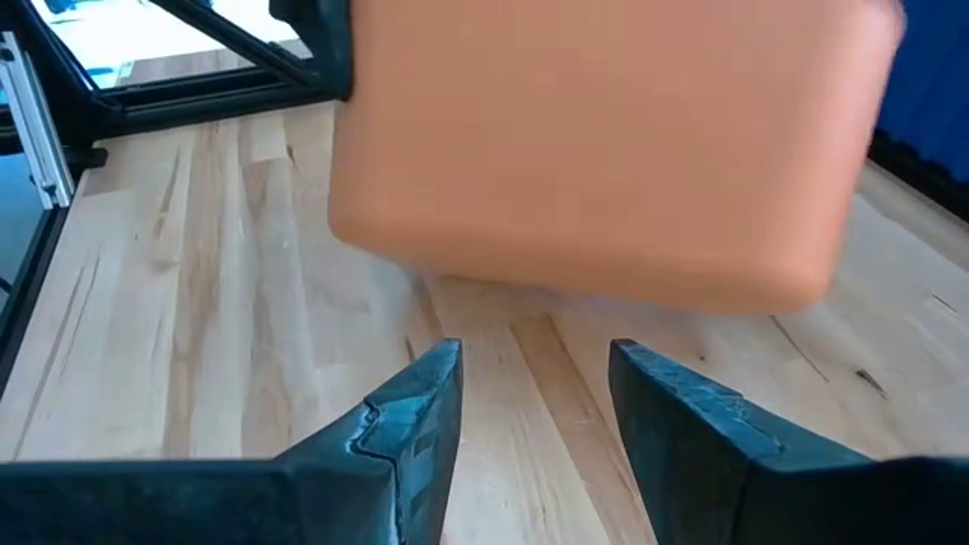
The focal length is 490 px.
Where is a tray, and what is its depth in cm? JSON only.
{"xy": [607, 152], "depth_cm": 20.0}
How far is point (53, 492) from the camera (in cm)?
3.5
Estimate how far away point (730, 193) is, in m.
0.198
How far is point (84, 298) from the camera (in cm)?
35.9
